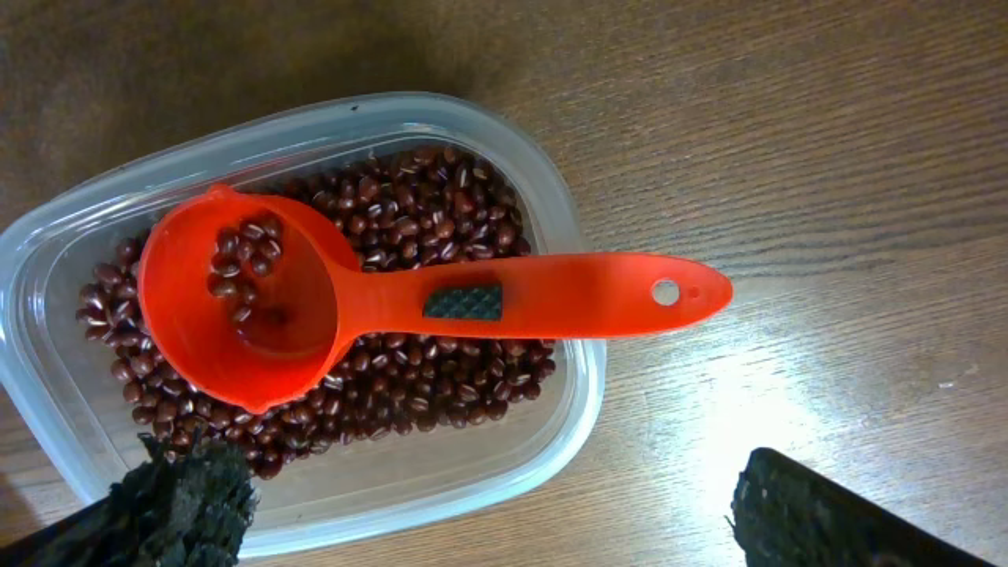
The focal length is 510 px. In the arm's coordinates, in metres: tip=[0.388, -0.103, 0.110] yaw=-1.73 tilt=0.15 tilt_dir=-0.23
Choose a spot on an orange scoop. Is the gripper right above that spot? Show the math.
Orange scoop: at (578, 296)
Spot straight below the gripper: (497, 332)
Error right in the picture ≈ 0.020 m
Error up in the picture ≈ 0.021 m
Picture right, in the arm's axes = (cos(yaw), sin(yaw)) = (cos(-1.73), sin(-1.73)) = (-0.159, -0.987)
Picture up, in the arm's axes = (-sin(yaw), cos(yaw)) = (0.987, -0.159)
Move = error right · picture right + error up · picture up = 0.020 · (-0.159, -0.987) + 0.021 · (0.987, -0.159) = (0.018, -0.023) m
Target = tip + move = (0.388, -0.103) + (0.018, -0.023) = (0.406, -0.126) m
Distance to move = √(0.018² + (-0.023)²) = 0.029 m
Lined up (within 0.02 m)? 0.029 ≥ 0.02, so no
